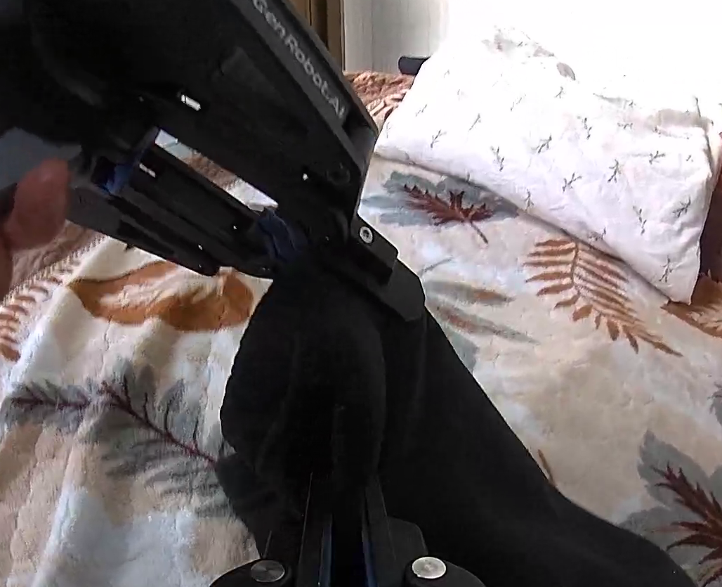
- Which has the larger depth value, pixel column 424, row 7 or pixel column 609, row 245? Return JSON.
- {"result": "pixel column 424, row 7"}
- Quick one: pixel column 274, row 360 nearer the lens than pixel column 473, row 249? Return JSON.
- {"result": true}
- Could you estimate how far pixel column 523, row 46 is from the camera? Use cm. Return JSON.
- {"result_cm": 52.3}
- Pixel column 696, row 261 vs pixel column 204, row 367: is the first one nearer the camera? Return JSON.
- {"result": false}
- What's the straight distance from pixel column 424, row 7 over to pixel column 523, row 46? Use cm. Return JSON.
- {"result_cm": 46.3}
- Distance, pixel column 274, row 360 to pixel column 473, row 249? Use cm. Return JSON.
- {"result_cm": 29.4}
